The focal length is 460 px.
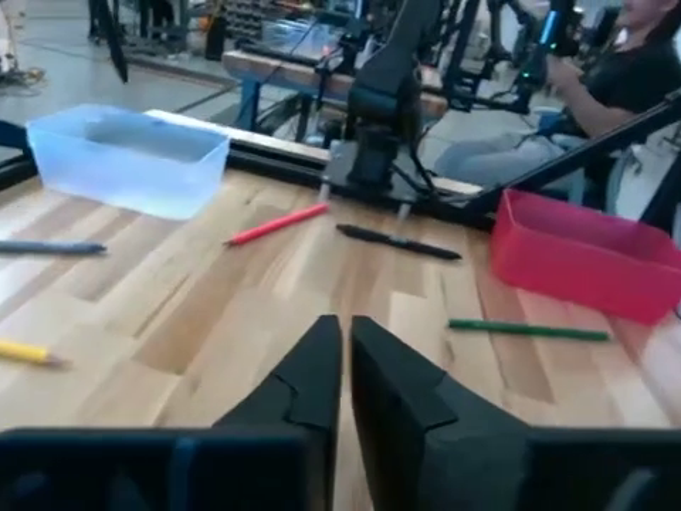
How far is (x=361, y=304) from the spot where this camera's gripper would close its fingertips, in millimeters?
309

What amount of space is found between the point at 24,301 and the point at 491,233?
0.531 metres

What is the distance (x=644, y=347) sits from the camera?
1.504 feet

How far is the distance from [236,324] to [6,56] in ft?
13.941

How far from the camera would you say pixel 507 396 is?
35.4 centimetres

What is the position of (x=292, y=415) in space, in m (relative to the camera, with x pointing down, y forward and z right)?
(0.021, 0.061, -0.006)

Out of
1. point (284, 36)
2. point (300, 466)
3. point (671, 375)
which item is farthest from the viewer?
point (284, 36)

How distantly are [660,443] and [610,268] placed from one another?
502mm

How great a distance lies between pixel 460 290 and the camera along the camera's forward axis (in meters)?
0.478

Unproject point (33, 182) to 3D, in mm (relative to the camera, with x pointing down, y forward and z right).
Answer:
(-81, 481, -338)

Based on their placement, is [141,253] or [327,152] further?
[327,152]

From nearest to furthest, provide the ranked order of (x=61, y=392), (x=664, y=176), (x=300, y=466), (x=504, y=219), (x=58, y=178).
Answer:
(x=300, y=466) → (x=61, y=392) → (x=58, y=178) → (x=504, y=219) → (x=664, y=176)

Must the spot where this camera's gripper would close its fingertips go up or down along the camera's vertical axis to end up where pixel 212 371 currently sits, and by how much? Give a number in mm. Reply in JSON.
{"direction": "down", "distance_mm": 59}

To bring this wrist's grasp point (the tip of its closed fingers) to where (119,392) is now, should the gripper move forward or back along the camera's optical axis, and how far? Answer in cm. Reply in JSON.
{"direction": "forward", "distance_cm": 16.6}

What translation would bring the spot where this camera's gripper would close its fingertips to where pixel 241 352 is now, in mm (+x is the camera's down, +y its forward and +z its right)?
(51, 221, -75)

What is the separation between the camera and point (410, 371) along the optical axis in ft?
0.250

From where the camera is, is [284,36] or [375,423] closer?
[375,423]

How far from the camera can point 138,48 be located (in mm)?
4747

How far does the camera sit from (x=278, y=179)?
25.04 inches

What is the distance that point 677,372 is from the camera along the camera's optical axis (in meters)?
0.431

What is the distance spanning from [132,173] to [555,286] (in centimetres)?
45.5

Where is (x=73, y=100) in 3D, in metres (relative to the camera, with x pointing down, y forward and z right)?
(-1.123, 3.181, -1.932)

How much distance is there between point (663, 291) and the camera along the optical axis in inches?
18.72

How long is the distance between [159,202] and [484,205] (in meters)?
0.404

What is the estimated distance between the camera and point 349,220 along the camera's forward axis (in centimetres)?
56.8

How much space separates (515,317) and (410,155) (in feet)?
0.905

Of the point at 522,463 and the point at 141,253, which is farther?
the point at 141,253
